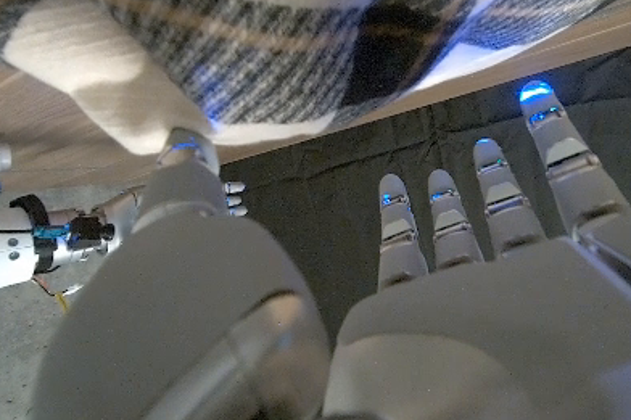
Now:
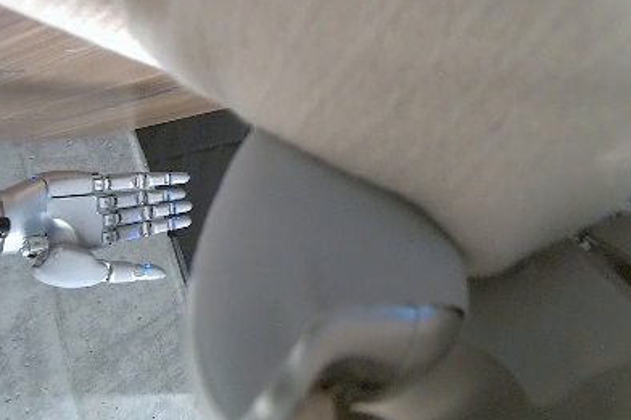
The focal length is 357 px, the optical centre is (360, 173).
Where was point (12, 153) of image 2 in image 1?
[103, 195]
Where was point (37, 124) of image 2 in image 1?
[126, 170]
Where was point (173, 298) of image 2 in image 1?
hidden
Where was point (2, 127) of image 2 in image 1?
[99, 174]
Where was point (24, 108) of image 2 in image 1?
[119, 157]
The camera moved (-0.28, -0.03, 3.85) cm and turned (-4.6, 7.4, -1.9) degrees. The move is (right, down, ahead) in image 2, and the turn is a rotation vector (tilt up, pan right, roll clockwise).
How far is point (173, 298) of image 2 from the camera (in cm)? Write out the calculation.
In image 1: hidden, so can't triangulate
Depth by eye: about 118.3 cm
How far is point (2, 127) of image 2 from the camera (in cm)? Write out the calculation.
In image 1: (99, 174)
Lens distortion: small
Corrected for the turn = (99, 174) rotated by (4.6, -7.4, 1.9) degrees = (20, 133)
Disparity in x = 20 - 2 = 18 px
Pixels from centre = 20 - 360 = -340 px
Depth = (focal length * move right - pixels from centre * move ahead) / disparity = (357 * (-0.28) - (-340) * 3.85) / 18 = (-99.96 - (-1309)) / 18 = 1209.04 / 18 = 67.2 cm
